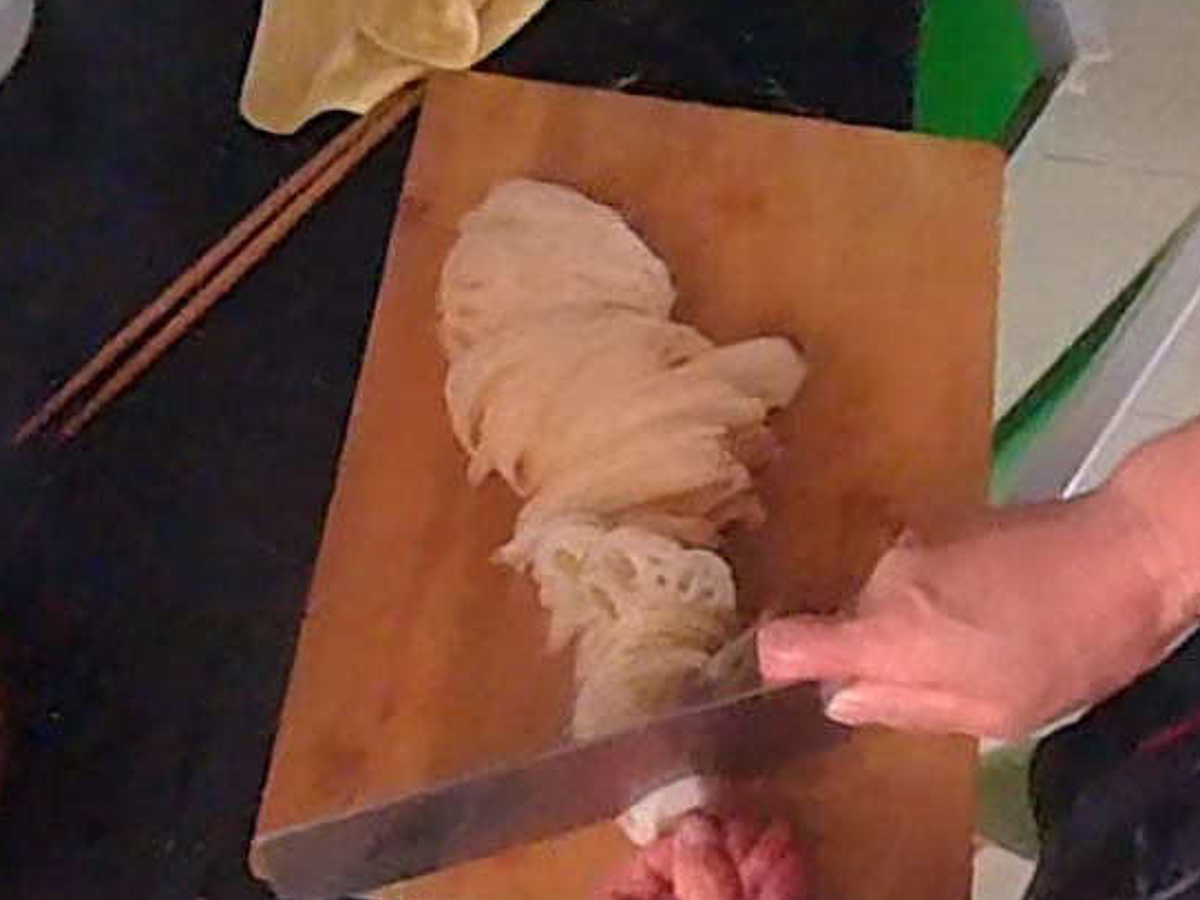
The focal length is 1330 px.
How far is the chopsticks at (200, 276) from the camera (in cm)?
58.1
